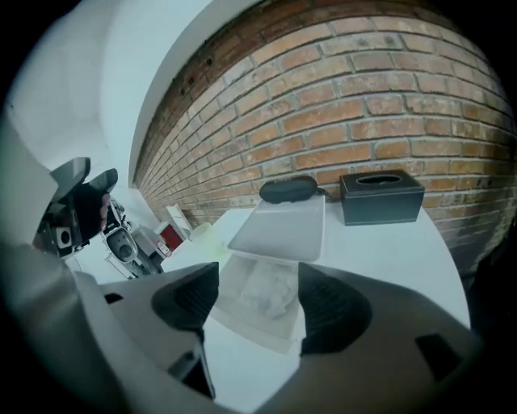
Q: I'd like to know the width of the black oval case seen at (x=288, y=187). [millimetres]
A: 60mm
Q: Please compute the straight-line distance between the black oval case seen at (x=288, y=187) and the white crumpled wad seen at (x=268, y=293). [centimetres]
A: 23.4cm
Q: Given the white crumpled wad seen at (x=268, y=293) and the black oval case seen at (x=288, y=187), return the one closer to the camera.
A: The white crumpled wad
